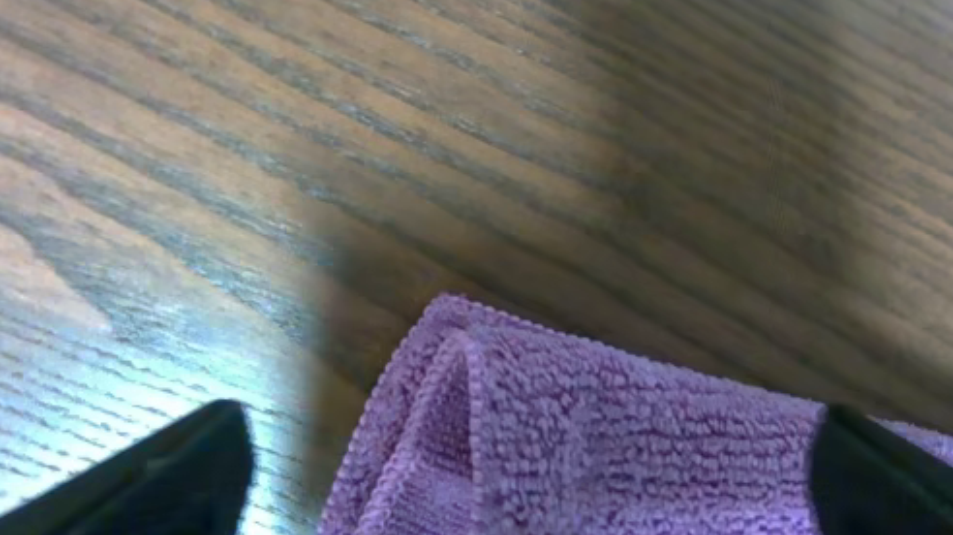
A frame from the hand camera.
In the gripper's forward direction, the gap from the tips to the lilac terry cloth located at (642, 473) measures 15 millimeters.
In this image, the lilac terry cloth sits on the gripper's right.
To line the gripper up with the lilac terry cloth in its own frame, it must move 25 millimeters down.
